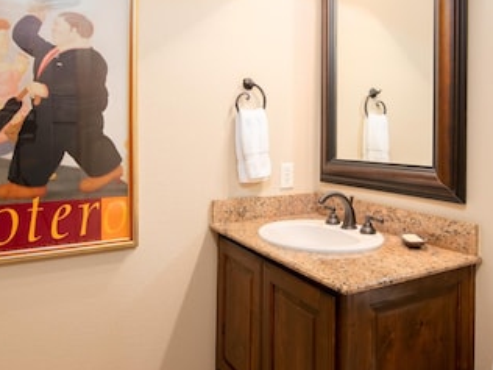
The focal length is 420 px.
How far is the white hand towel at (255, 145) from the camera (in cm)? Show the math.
Opposite edges: (250, 108), (254, 183)
Actual span: about 33.8 cm
Span in pixels = sqrt((254 - 250)^2 + (183 - 108)^2) = 75 px
Depth = focal length * actual span / span in pixels = 420 * 33.8 / 75 = 189.3 cm
